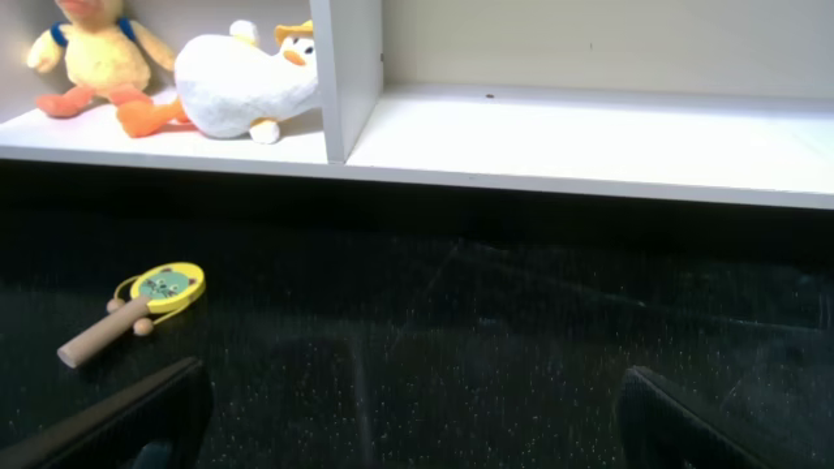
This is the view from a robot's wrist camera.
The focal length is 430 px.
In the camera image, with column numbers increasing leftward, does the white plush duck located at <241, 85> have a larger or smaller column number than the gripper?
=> larger
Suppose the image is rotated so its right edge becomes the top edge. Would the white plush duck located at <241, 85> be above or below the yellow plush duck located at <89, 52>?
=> above
